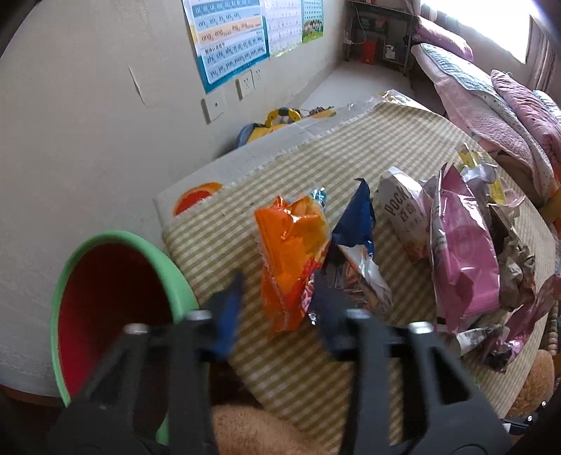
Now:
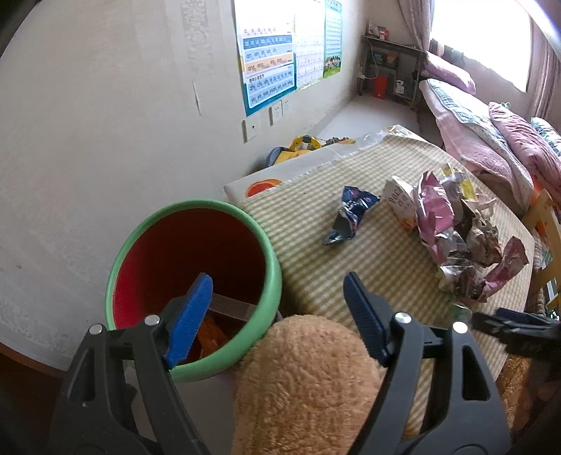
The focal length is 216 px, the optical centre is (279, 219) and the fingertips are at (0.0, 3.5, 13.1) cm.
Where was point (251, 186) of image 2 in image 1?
[182, 197]
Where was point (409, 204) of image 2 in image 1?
[418, 219]
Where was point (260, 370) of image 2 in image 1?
out of view
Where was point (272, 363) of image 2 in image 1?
out of view
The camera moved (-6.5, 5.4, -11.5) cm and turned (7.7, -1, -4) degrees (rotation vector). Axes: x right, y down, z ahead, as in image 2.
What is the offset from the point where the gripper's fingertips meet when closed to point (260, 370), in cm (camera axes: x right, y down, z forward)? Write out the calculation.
Same point in image 1: out of view, so can't triangulate
Depth ≈ 13.7 cm
Right of the camera ≈ -1.4 cm
Down from the camera ≈ 11.7 cm
Offset = (right, down, depth) − fingertips = (-1.4, 11.7, 13.7) − (0.0, 3.5, 13.1) = (-1.4, 8.2, 0.6) cm
Would the fingertips close on that exact spot? no
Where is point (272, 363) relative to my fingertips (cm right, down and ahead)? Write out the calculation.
Same point in image 1: out of view, so can't triangulate
Depth ≈ 13.6 cm
Right of the camera ≈ -0.5 cm
Down from the camera ≈ 10.9 cm
Offset = (right, down, depth) − fingertips = (-0.5, 10.9, 13.6) − (0.0, 3.5, 13.1) = (-0.5, 7.4, 0.5) cm
Would the fingertips close on that exact spot? no
